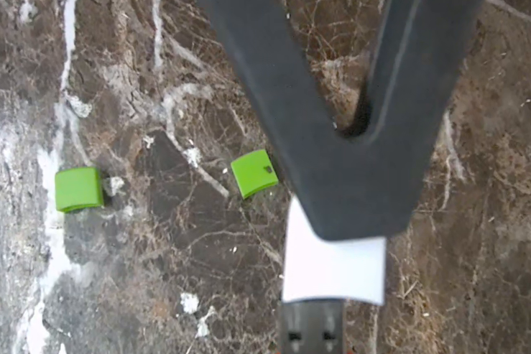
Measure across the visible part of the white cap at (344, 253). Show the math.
Actual size ≈ 1.7 cm
Edges: (284, 249), (385, 256)
Apparent size = √((385 - 284)² + (256 - 249)²) = 101 px
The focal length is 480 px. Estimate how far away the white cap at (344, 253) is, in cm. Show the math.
Distance = focal length × actual size / apparent size = 480 × 1.7 / 101 = 8.1 cm
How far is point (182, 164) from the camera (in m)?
0.232
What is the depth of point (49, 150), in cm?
22.8
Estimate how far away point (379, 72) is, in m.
0.075
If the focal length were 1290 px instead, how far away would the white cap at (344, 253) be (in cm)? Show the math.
Distance = focal length × actual size / apparent size = 1290 × 1.7 / 101 = 21.7 cm
